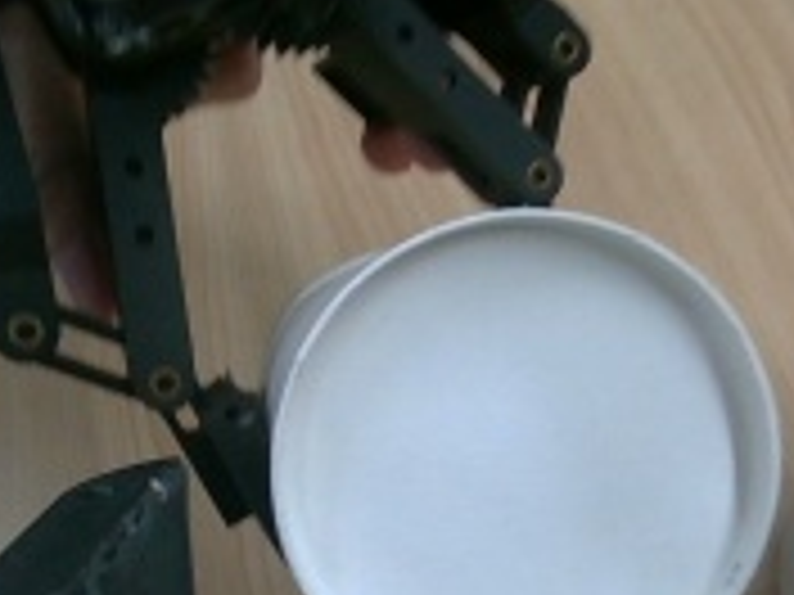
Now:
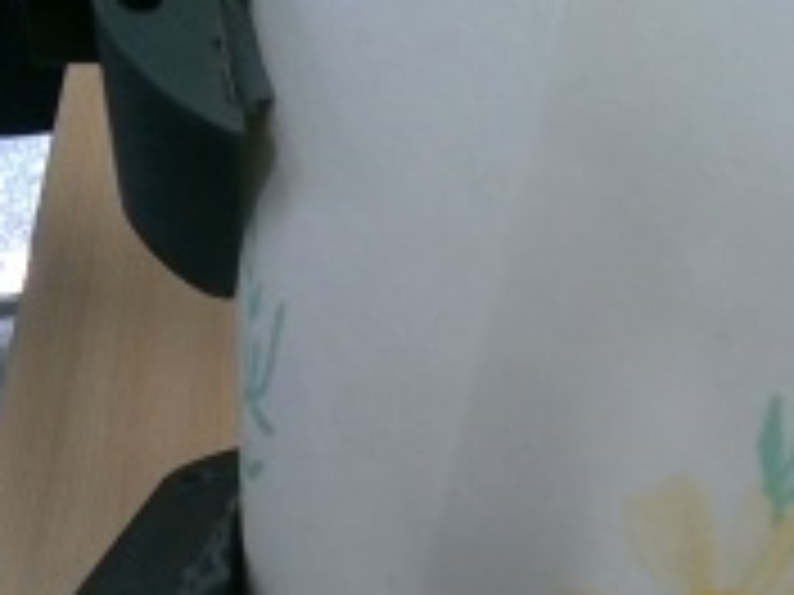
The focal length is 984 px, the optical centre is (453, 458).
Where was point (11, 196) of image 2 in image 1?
out of view
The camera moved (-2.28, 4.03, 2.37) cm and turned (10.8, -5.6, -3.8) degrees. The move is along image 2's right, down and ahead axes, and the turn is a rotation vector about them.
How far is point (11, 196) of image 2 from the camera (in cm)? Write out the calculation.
In image 1: out of view, so can't triangulate
Estimated depth ≈ 142.5 cm
